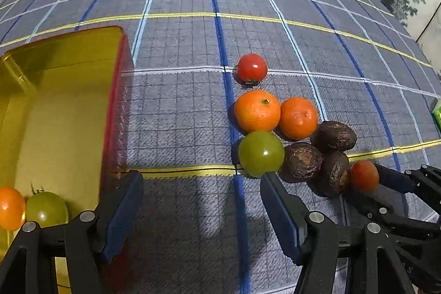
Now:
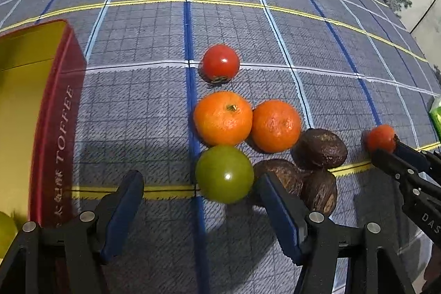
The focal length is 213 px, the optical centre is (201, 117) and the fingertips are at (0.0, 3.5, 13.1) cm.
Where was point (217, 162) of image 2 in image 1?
[256, 142]
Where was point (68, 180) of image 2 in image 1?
[124, 163]
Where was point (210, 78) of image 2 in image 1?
[244, 80]
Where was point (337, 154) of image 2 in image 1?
[348, 137]
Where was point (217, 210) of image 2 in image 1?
[254, 186]
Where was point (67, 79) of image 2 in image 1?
[124, 78]
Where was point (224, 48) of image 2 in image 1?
[254, 57]
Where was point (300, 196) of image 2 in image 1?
[320, 169]
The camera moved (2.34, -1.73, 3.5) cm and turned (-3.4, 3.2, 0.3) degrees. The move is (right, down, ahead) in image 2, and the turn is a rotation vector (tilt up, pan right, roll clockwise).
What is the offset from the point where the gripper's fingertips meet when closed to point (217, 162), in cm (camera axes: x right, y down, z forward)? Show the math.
Same point in image 1: (256, 142)
Lens distortion: small
Corrected for the turn = (256, 142) rotated by (3.4, -3.2, -0.3) degrees = (243, 129)
Shift in y = 129 − 162 = -33 px
Pixels from centre = 129 − 117 = 12 px
Depth = (focal length × move down − pixels from centre × move ahead) ÷ shift = (213 × (-1.73) − 12 × 3.5) ÷ (-33) = (-368.49 − 42) ÷ (-33) = -410.49 ÷ (-33) = 12.4 cm
Right of the camera = (x − centre x) × depth ÷ focal length = (217 − 201) × 12.4 ÷ 213 = 0.9 cm
Down from the camera = (y − centre y) × depth ÷ focal length = (162 − 117) × 12.4 ÷ 213 = 2.6 cm
From the fingertips = (right, down, depth) − fingertips = (0.9, 2.6, 12.4) − (0.0, 3.5, 13.1) = (0.9, -0.9, -0.7) cm
Is that point where the fingertips would close? maybe
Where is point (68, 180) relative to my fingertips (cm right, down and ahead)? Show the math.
Same point in image 1: (124, 163)
Lens distortion: too large to triangulate
Estimated depth ≈ 12.5 cm
Right of the camera ≈ -9.4 cm
Down from the camera ≈ 4.4 cm
From the fingertips = (right, down, depth) − fingertips = (-9.4, 4.4, 12.5) − (0.0, 3.5, 13.1) = (-9.4, 0.9, -0.6) cm
Is that point where the fingertips would close? no
